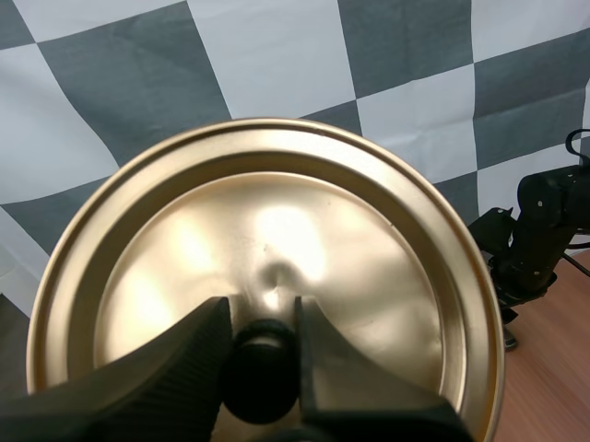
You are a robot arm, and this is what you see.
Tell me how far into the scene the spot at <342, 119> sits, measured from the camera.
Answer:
47.6 cm.
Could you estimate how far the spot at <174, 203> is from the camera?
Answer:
15.3 cm.
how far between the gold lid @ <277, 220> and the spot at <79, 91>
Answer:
38.2 cm.
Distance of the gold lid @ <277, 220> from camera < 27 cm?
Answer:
Yes.
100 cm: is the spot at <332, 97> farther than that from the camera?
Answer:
No.
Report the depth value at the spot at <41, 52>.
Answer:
37.9 cm.
